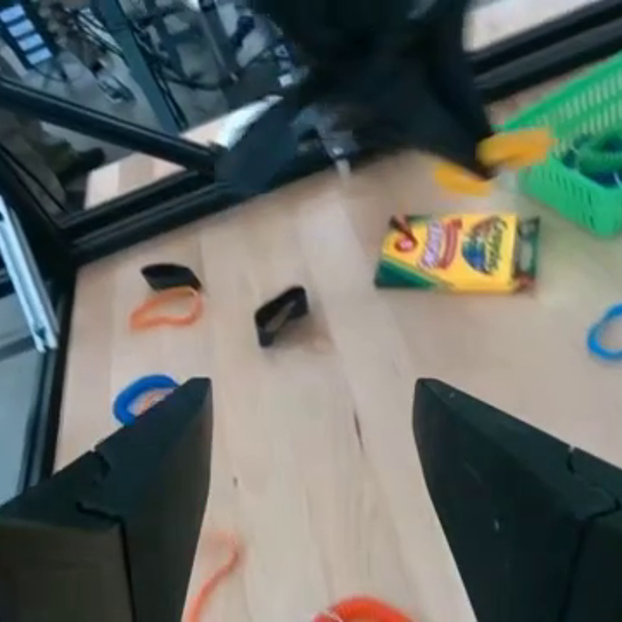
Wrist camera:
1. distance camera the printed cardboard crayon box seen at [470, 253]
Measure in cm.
around 41.4 cm
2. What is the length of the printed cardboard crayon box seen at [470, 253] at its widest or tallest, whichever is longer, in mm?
around 111 mm
